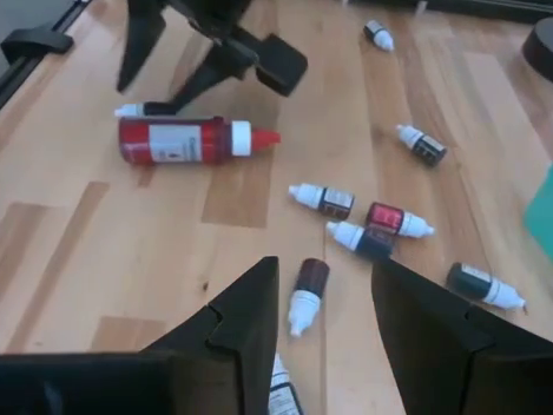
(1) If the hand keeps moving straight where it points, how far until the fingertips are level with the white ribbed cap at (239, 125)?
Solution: Approx. 0.206 m
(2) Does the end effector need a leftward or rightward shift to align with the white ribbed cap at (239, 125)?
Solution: Left
